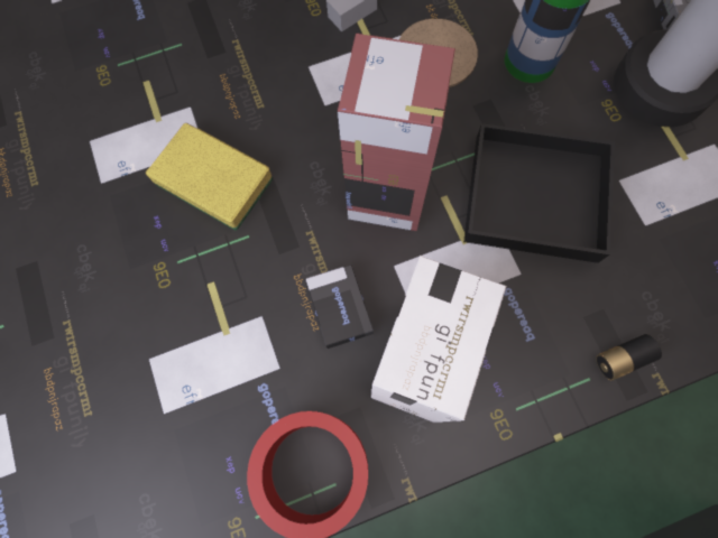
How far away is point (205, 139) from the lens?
21.72 inches

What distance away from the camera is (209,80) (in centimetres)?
60.4

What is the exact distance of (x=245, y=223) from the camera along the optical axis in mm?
553

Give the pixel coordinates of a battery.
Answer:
[628, 356]

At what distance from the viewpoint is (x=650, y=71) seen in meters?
0.555

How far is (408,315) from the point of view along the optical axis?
356 millimetres

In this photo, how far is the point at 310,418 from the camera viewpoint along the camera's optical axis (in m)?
0.449

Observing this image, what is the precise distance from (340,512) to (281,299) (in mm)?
205

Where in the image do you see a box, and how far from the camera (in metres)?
[438, 342], 0.350 metres

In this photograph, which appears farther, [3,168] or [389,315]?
[3,168]

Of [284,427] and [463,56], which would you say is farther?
[463,56]

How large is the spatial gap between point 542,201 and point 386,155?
223 millimetres

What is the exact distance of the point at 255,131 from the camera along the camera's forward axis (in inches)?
22.97

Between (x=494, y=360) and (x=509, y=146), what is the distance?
9.09 inches

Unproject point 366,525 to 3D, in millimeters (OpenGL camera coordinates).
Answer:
(15, -517, -1066)

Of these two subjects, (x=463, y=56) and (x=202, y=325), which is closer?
(x=202, y=325)

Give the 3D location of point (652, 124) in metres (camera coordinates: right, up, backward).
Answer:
(0.320, 0.157, -0.577)

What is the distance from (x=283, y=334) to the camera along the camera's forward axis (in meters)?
0.519

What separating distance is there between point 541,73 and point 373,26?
0.658 feet
